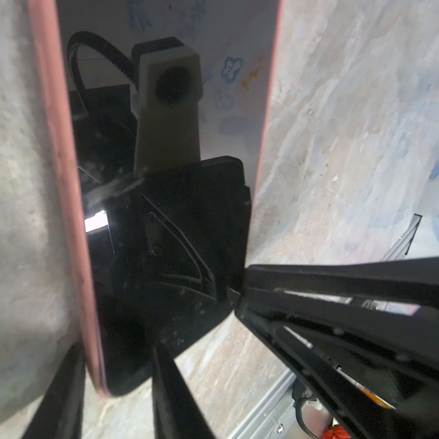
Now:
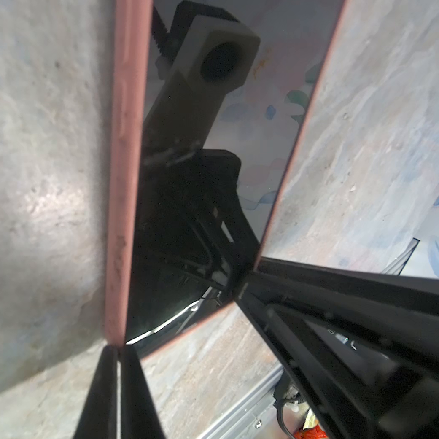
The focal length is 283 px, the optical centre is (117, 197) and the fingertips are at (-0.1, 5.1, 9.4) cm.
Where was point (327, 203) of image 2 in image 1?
[309, 197]
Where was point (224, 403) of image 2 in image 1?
[238, 413]
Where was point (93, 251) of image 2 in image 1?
[59, 287]
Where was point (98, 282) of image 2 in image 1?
[71, 316]
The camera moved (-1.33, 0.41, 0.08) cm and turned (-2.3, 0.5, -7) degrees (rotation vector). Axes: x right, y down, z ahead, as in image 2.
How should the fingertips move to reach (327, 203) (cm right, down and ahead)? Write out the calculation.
Same point in image 1: (309, 197)
Lens distortion: small
With the camera's turn undone = (309, 197) rotated by (2.3, -0.5, 7) degrees = (305, 209)
Shift in x = 305 - 327 = -22 px
Pixels from centre = 305 - 117 = 188 px
Depth = (focal length · move right - pixels from centre · move ahead) / shift = (283 · (-1.33) - 188 · 0.08) / (-22) = (-376.39 - 15.04) / (-22) = -391.43 / (-22) = 17.8 cm
Right of the camera = (x - centre x) · depth / focal length = (327 - 117) · 17.8 / 283 = 13.2 cm
Down from the camera = (y - centre y) · depth / focal length = (203 - 197) · 17.8 / 283 = 0.4 cm
Offset = (right, down, depth) - fingertips = (13.2, 0.4, 17.8) - (-0.1, 5.1, 9.4) = (13.3, -4.7, 8.4) cm
Between the fingers? no
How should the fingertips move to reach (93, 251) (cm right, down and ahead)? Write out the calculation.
Same point in image 1: (59, 287)
Lens distortion: small
With the camera's turn undone = (59, 287) rotated by (2.3, -0.5, 7) degrees = (47, 267)
Shift in x = 47 - 93 = -46 px
Pixels from centre = 47 - 117 = -70 px
Depth = (focal length · move right - pixels from centre · move ahead) / shift = (283 · (-1.33) - (-70) · 0.08) / (-46) = (-376.39 - (-5.6)) / (-46) = -370.79 / (-46) = 8.1 cm
Right of the camera = (x - centre x) · depth / focal length = (93 - 117) · 8.1 / 283 = -0.7 cm
Down from the camera = (y - centre y) · depth / focal length = (251 - 197) · 8.1 / 283 = 1.5 cm
Offset = (right, down, depth) - fingertips = (-0.7, 1.5, 8.1) - (-0.1, 5.1, 9.4) = (-0.6, -3.6, -1.3) cm
Between the fingers? no
